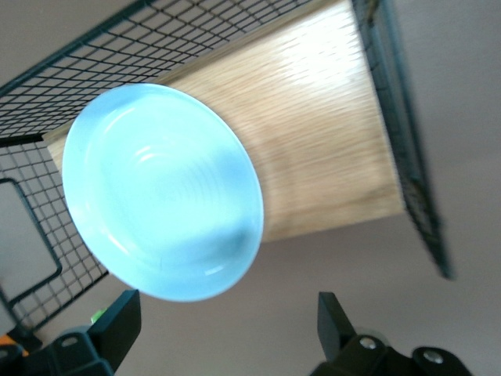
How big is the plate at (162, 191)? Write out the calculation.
Actual span ≈ 18.1 cm
Opposite edges: (111, 89), (214, 295)
Apparent span = sqrt((214 - 111)^2 + (295 - 89)^2) = 230 px
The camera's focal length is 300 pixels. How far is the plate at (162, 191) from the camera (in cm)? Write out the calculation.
Depth = focal length * actual span / apparent span = 300 * 18.1 / 230 = 23.6 cm
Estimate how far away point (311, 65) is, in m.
0.202
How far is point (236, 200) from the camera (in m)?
0.240
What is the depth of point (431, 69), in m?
0.316
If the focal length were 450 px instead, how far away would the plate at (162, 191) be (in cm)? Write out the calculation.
Depth = focal length * actual span / apparent span = 450 * 18.1 / 230 = 35.4 cm
